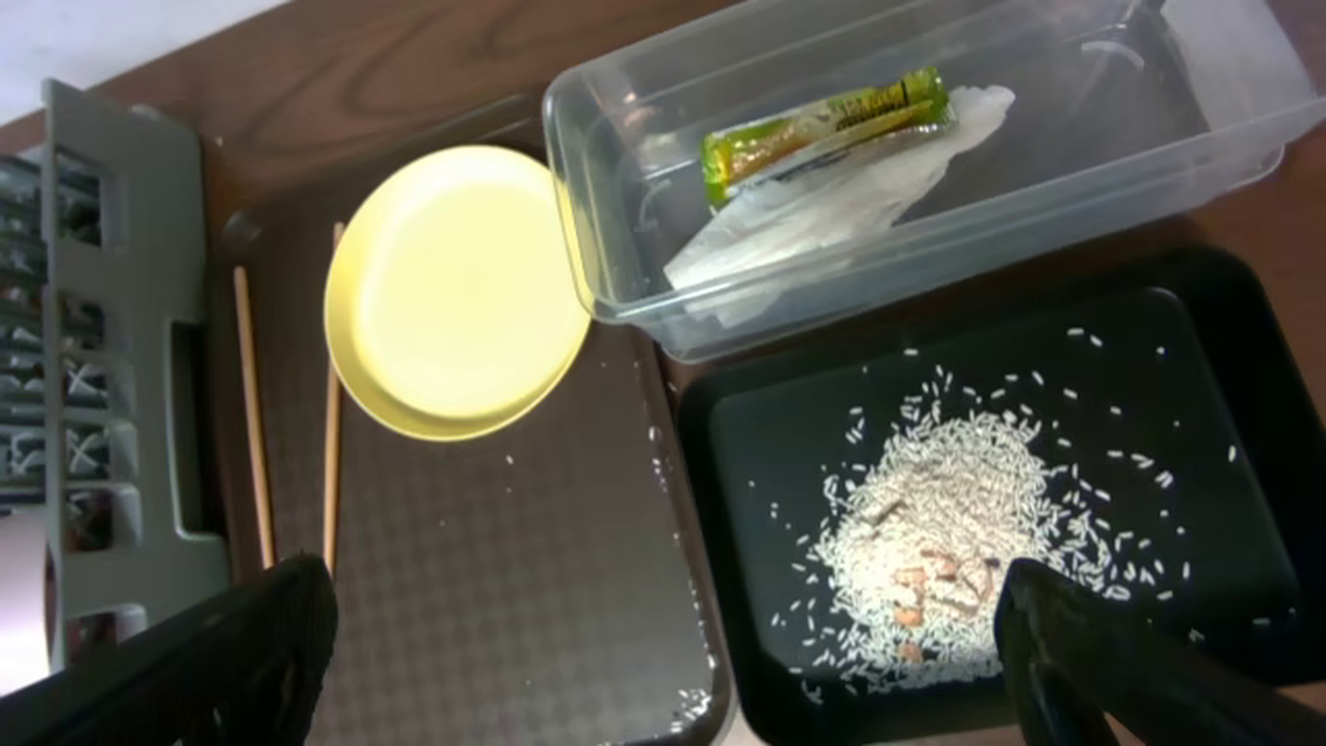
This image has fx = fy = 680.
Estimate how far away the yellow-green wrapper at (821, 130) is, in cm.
35.2
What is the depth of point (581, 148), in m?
0.323
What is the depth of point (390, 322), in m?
0.441
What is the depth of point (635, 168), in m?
0.400
